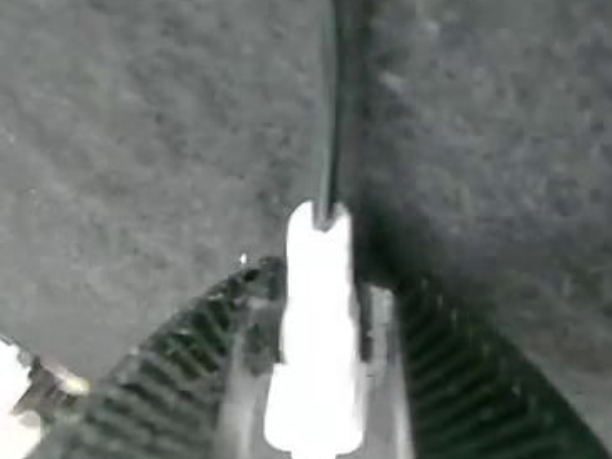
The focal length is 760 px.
<question>Between the spot at (597,248) and the spot at (41,103), which is further from where the shot was taken?</question>
<answer>the spot at (41,103)</answer>
<question>Less than 4.2 cm between the lens and the spot at (601,362)?</question>
<answer>no</answer>
<question>How far into the scene is the spot at (94,154), counting from the camera? (Unit: centimeters)</question>
<answer>11.7 cm</answer>
<question>The spot at (217,223) is less than 8 cm from camera, true?</question>
<answer>no</answer>
<question>Of the spot at (47,307) and the spot at (535,387), which has the smaller depth?</question>
<answer>the spot at (535,387)</answer>
<question>Measure the straight-line distance from the spot at (535,387) to the spot at (217,223). (Unit: centimeters)</question>
<answer>5.2 cm</answer>
<question>Now find how far the spot at (94,154) is from the spot at (47,307). (Unit: centimeters)</question>
<answer>7.6 cm</answer>
